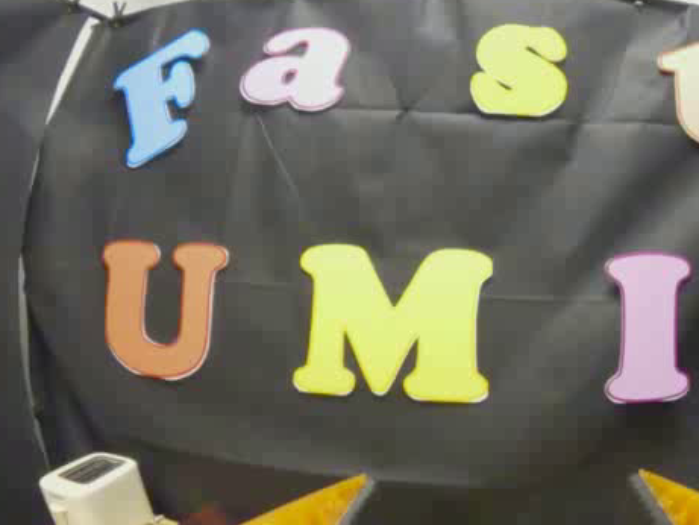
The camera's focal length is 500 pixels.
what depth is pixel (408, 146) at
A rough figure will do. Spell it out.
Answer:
eight hundred fifty-four millimetres
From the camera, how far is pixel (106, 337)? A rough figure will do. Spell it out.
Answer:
nine hundred twenty-three millimetres
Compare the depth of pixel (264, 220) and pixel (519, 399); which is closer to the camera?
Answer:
pixel (519, 399)
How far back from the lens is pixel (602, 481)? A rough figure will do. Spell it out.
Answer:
six hundred sixty-three millimetres
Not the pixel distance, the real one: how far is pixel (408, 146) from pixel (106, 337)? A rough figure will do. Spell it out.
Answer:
seven hundred forty millimetres
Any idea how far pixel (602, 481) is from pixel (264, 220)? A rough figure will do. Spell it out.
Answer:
seven hundred ninety-nine millimetres
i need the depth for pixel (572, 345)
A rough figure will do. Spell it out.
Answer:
seven hundred seventeen millimetres
